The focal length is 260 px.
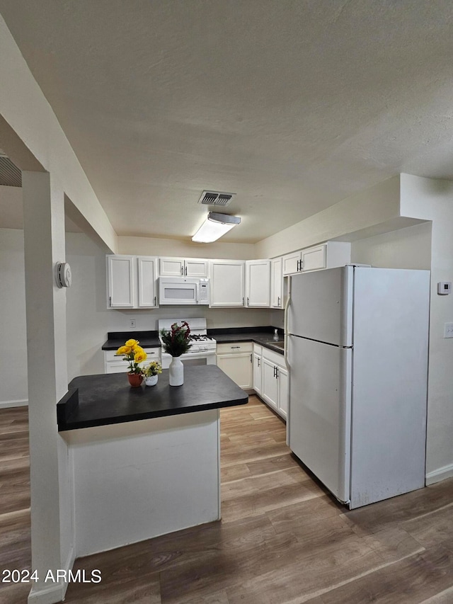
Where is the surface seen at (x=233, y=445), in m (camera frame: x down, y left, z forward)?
(1.50, -0.08, 2.74)

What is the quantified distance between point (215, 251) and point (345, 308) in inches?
115

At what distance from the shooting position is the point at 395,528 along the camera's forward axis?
1.76m

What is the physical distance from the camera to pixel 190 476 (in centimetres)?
174

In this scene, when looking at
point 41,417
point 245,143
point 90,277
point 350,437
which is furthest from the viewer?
point 90,277

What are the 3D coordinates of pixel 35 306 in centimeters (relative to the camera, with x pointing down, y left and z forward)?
(2, 93, 126)

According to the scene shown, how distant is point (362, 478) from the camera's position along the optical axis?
1932 millimetres

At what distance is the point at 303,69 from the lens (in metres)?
1.07

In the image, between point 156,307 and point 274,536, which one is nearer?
point 274,536

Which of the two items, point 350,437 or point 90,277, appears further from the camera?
point 90,277

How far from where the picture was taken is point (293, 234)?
3418 millimetres

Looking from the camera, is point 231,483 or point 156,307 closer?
point 231,483

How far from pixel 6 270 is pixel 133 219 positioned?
1958mm

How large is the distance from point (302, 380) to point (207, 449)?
1046mm

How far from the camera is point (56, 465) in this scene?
1.33 metres

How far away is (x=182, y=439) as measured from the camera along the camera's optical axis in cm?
172

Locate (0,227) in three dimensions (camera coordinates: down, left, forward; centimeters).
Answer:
(-96, 294, 338)

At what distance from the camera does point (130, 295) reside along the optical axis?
367cm

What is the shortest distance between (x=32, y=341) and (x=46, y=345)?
0.07 m

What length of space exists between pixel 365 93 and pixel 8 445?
4.06m

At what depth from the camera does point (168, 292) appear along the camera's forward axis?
12.3 ft

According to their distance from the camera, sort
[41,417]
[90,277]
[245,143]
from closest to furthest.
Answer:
[41,417] → [245,143] → [90,277]

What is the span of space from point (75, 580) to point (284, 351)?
7.05 feet
